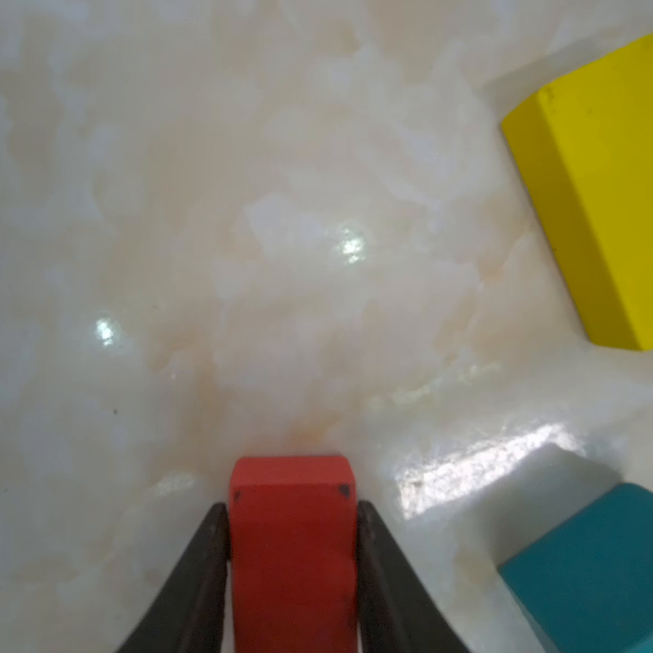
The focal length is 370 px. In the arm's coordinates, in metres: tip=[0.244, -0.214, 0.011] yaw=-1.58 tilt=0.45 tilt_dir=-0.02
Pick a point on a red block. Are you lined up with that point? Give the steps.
Red block: at (293, 577)
Spot straight below the gripper: (293, 525)
Offset right in the picture ≈ 0.000 m
Offset up in the picture ≈ -0.001 m
Picture right, in the arm's axes = (cos(yaw), sin(yaw)) = (cos(-1.58), sin(-1.58)) = (-0.009, -1.000)
Picture up, in the arm's axes = (-sin(yaw), cos(yaw)) = (1.000, -0.009)
Move = offset right × picture right + offset up × picture up = 0.000 × (-0.009, -1.000) + (-0.001) × (1.000, -0.009) = (-0.001, 0.000) m
Goal = tip + move = (0.244, -0.214) + (-0.001, 0.000) = (0.243, -0.214) m
Length of the move = √((-0.001)² + 0.000²) = 0.001 m
Lined up (within 0.02 m)? 0.001 < 0.02, so yes
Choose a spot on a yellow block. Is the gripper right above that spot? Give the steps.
Yellow block: at (629, 191)
Spot straight below the gripper: (293, 525)
Offset right in the picture ≈ 0.070 m
Offset up in the picture ≈ 0.076 m
Picture right, in the arm's axes = (cos(yaw), sin(yaw)) = (cos(-1.58), sin(-1.58)) = (-0.009, -1.000)
Picture up, in the arm's axes = (-sin(yaw), cos(yaw)) = (1.000, -0.009)
Move = offset right × picture right + offset up × picture up = 0.070 × (-0.009, -1.000) + 0.076 × (1.000, -0.009) = (0.075, -0.071) m
Goal = tip + move = (0.244, -0.214) + (0.075, -0.071) = (0.319, -0.285) m
Length of the move = √(0.075² + (-0.071)²) = 0.103 m
Lined up (within 0.02 m)? 0.103 ≥ 0.02, so no
